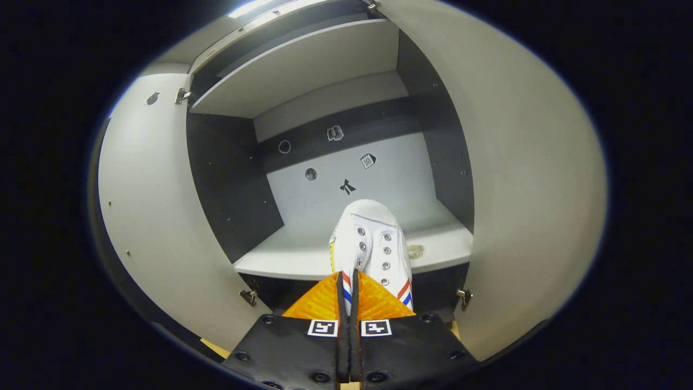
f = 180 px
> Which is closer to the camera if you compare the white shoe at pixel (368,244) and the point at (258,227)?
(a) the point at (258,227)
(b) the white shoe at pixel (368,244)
(b) the white shoe at pixel (368,244)
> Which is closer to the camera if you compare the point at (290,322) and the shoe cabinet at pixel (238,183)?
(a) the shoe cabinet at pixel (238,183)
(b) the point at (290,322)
(b) the point at (290,322)
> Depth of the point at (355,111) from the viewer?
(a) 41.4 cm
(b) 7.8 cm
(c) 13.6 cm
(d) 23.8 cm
(a) 41.4 cm
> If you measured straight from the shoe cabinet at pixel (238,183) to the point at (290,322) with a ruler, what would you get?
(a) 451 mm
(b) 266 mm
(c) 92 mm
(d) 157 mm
(a) 451 mm
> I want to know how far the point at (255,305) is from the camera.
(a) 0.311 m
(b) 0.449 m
(a) 0.311 m
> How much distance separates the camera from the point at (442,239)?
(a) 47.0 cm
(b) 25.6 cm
(b) 25.6 cm
